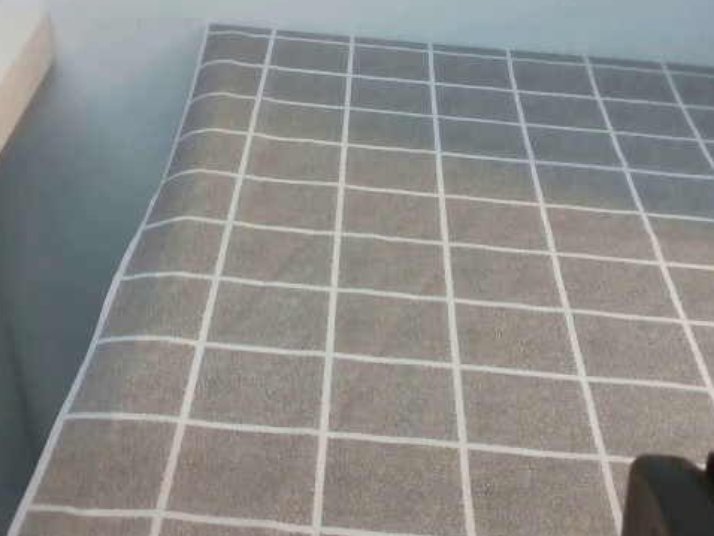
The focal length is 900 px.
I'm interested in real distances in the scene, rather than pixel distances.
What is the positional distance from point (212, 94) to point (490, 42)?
20.9 centimetres

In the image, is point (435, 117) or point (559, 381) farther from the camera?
point (435, 117)

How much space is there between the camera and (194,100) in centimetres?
54.6

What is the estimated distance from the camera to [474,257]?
0.435 m

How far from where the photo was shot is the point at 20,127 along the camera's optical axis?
0.676 metres

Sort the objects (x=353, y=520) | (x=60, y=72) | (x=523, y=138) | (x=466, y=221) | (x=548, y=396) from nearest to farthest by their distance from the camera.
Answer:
(x=353, y=520)
(x=548, y=396)
(x=466, y=221)
(x=523, y=138)
(x=60, y=72)

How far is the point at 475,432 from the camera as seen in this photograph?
13.41 inches

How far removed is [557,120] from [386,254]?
0.626 ft

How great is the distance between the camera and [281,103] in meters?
0.547

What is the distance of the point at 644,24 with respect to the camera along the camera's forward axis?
2.076 ft

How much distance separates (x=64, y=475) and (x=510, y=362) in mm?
180

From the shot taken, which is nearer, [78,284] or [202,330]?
[202,330]

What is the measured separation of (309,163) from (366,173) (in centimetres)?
3.2

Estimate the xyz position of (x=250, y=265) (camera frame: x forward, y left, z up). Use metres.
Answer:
(0.413, 0.049, 0.001)

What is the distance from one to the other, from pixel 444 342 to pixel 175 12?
1.169 ft

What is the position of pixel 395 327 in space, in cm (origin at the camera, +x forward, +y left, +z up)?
(38.6, -1.6, -2.6)

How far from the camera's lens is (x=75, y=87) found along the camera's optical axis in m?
0.656

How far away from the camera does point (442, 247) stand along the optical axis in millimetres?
439

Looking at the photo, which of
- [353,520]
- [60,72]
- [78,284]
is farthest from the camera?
[78,284]

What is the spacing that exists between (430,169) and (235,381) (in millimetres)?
199

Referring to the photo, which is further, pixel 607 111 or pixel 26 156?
pixel 26 156

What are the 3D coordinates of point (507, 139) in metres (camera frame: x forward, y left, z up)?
(0.536, -0.088, 0.076)

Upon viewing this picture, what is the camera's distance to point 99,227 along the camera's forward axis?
2.400 feet
